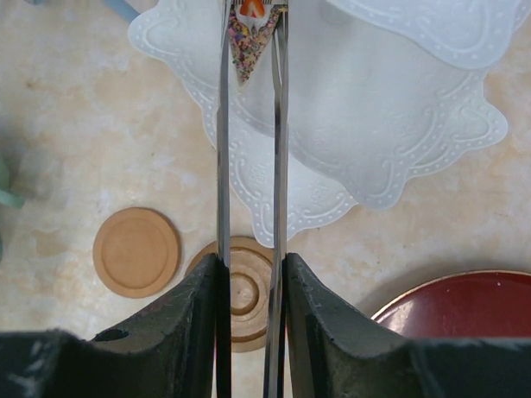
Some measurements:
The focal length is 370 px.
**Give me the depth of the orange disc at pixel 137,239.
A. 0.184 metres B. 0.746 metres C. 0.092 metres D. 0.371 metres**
D

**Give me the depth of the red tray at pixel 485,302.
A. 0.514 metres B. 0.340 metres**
B

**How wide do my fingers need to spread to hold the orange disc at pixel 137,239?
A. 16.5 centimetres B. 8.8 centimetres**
B

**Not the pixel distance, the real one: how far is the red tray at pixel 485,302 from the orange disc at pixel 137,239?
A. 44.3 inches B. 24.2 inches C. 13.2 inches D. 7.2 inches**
C

